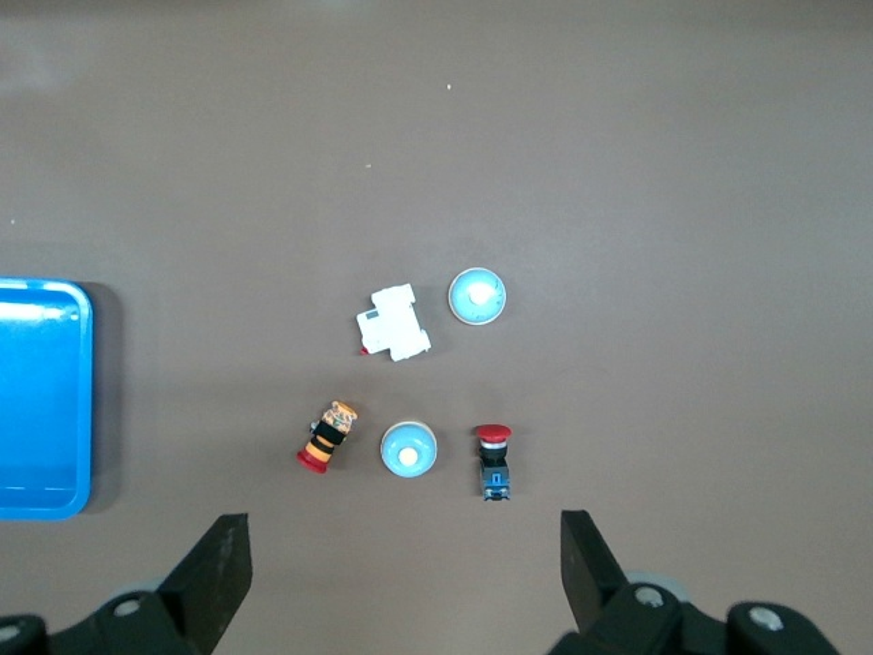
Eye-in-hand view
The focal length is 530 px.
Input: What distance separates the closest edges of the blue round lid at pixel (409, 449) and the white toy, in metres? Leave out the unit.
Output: 0.07
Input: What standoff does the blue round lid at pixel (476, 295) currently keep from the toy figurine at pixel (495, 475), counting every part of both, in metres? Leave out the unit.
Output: 0.11
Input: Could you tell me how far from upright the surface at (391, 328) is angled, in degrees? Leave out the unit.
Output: 90
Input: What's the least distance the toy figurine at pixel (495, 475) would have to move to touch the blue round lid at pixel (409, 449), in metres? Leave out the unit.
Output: 0.04
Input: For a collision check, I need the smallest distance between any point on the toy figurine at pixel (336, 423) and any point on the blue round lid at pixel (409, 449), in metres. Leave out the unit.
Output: 0.04
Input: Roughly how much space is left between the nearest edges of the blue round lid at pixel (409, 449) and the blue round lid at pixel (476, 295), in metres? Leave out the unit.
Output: 0.12
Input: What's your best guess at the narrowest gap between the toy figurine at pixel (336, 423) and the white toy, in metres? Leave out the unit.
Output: 0.06
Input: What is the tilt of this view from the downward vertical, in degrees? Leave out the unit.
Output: 2
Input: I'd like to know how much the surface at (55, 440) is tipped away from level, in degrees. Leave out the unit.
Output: 1
